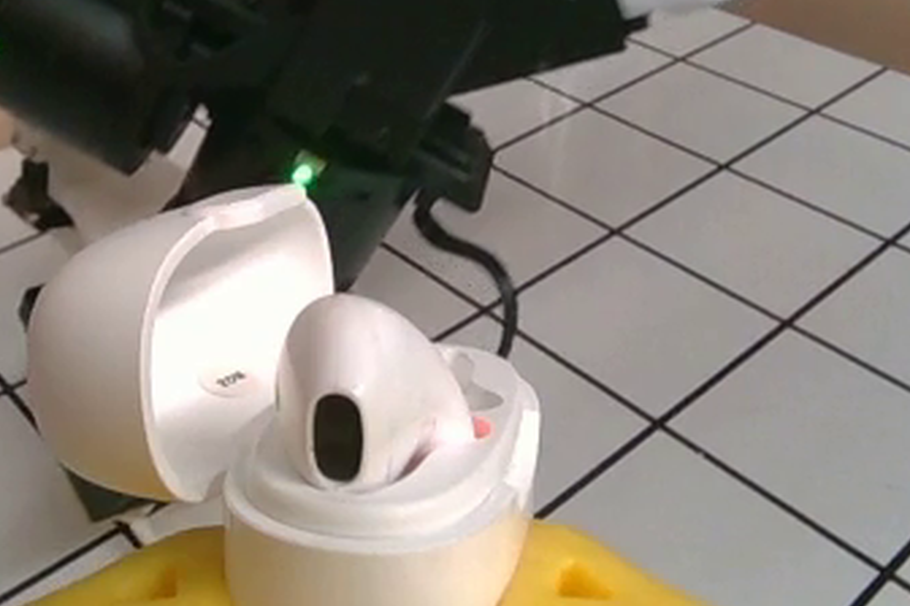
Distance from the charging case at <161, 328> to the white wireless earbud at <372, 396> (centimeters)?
About 1.7 centimetres.
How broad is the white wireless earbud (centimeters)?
About 1.3 centimetres.
